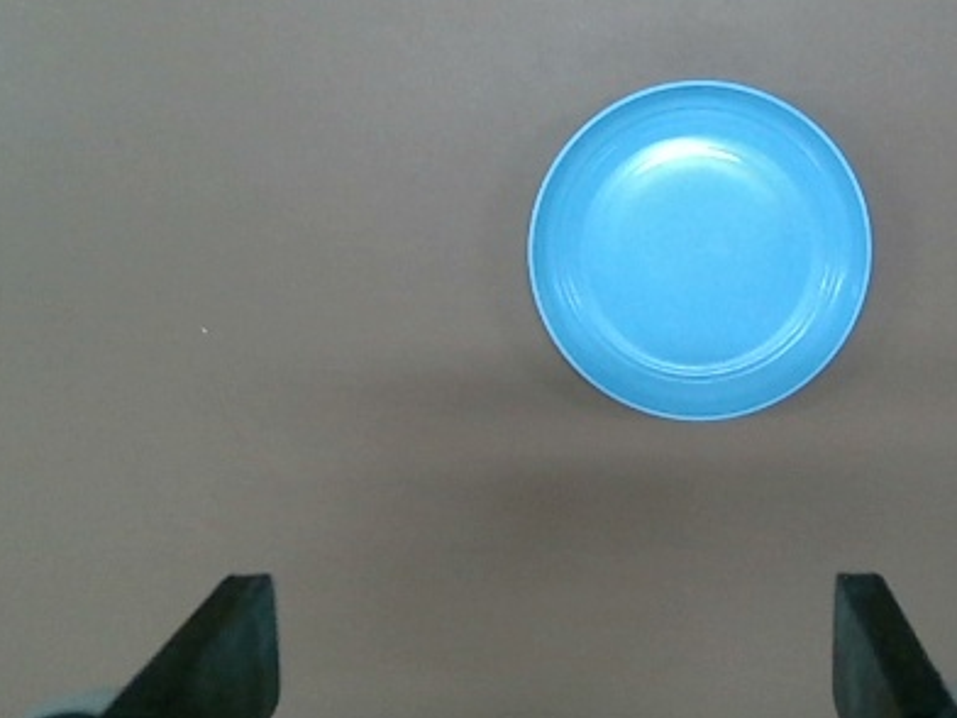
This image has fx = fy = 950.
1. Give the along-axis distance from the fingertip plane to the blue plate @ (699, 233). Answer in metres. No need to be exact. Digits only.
0.40
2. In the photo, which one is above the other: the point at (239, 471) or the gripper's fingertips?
the point at (239, 471)
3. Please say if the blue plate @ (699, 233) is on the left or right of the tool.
right
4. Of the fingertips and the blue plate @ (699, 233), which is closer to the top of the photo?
the blue plate @ (699, 233)
